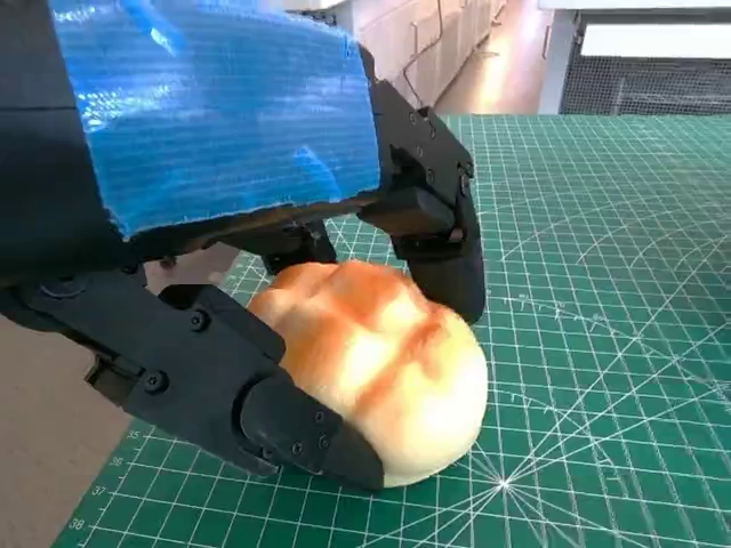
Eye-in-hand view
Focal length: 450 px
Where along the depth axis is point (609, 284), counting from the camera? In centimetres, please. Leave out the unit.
20.9
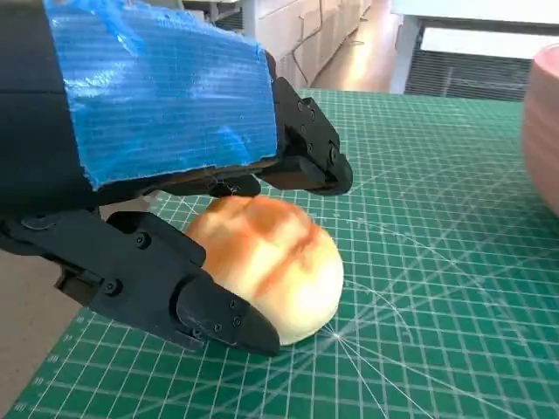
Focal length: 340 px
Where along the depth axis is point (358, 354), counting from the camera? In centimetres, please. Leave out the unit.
15.3
